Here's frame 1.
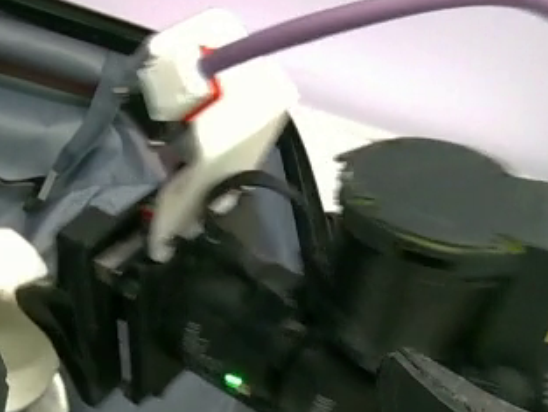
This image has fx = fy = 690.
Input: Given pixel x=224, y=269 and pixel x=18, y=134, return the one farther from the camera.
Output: Pixel x=18, y=134.
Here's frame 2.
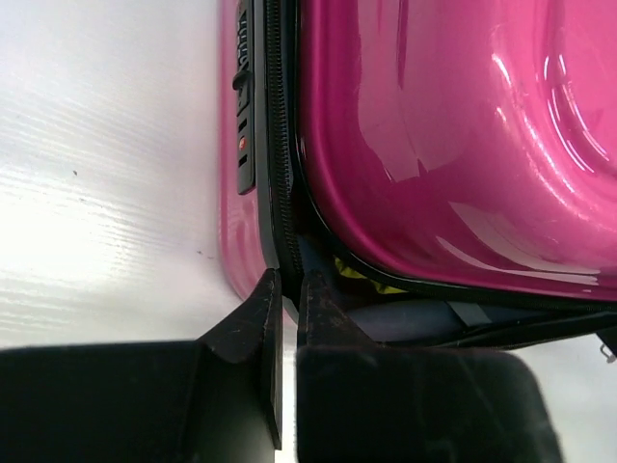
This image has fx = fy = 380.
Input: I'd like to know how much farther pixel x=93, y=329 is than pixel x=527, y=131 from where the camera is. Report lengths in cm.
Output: 7.3 cm.
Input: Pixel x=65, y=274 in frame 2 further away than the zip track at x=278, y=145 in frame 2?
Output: Yes.
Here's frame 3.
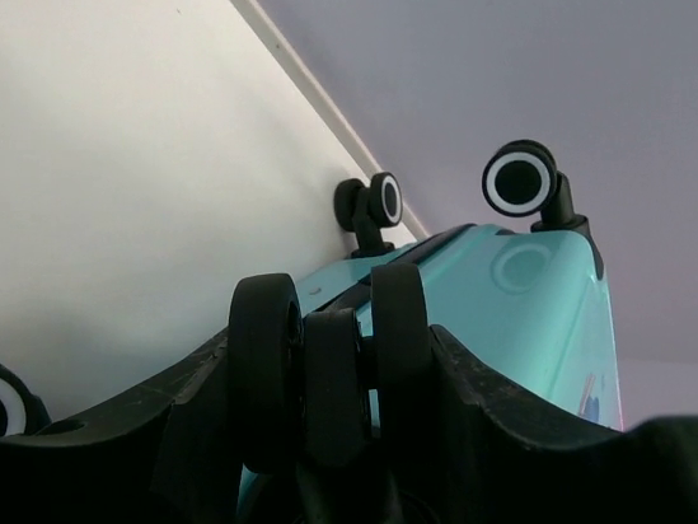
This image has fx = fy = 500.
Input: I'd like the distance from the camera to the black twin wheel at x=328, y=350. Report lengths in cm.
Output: 11.2 cm.
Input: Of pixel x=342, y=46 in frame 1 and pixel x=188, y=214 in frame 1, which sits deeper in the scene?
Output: Pixel x=342, y=46 in frame 1.
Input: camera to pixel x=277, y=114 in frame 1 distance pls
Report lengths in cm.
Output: 24.0 cm.
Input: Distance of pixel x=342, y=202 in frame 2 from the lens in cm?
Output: 16.0 cm.
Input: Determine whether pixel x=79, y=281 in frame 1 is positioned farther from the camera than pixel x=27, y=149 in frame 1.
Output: No.
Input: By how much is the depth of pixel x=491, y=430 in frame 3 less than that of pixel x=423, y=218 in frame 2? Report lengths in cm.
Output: 7.6 cm.
